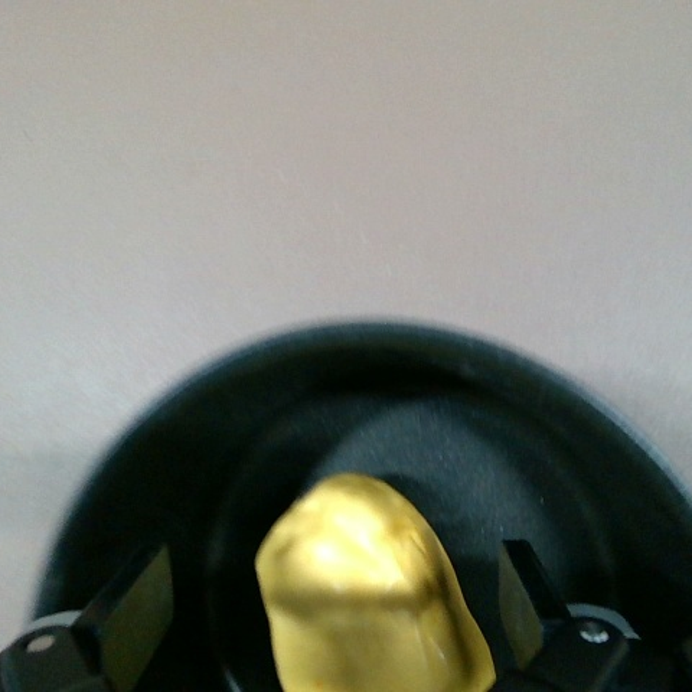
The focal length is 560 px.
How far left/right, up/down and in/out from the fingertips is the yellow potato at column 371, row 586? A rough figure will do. Right 0.01 metres, down 0.01 metres, back 0.01 metres.
